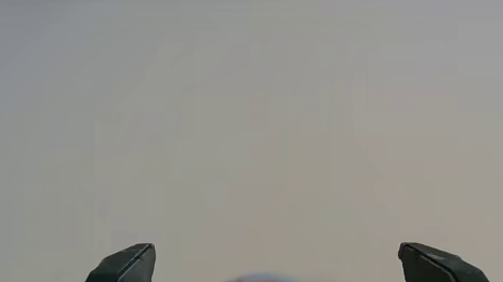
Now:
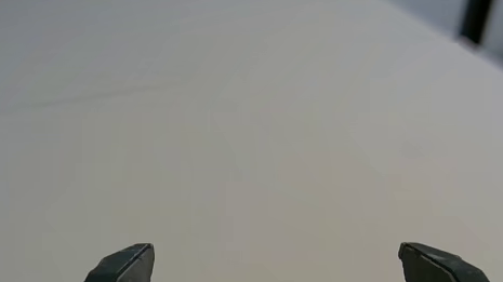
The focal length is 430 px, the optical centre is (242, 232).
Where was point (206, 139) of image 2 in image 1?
[432, 61]
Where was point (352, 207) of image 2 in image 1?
out of view
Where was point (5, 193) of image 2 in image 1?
[188, 87]
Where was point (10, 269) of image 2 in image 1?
[201, 174]
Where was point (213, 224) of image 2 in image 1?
[460, 167]
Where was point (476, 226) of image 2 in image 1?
out of view
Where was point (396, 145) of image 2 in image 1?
out of view
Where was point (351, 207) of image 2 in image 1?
out of view
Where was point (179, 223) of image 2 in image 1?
[412, 157]
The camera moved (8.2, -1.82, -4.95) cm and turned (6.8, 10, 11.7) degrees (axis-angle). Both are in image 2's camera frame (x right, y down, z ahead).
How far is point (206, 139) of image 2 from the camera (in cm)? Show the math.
Same point in image 1: (432, 61)
Lens distortion: small
With the camera's turn undone = (432, 61) rotated by (-6.8, -10, -11.7) degrees = (313, 100)
Parallax in x = 313 - 206 = 107 px
Pixels from centre = 313 - 242 = 71 px
Depth = (focal length × move right - pixels from centre × move ahead) / parallax = (430 × 8.2 - 71 × (-4.95)) / 107 = (3526 - (-351.45)) / 107 = 3877.45 / 107 = 36.2 cm
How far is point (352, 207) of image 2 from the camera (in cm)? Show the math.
Same point in image 1: out of view, so can't triangulate
Estimated depth ≈ 27.7 cm
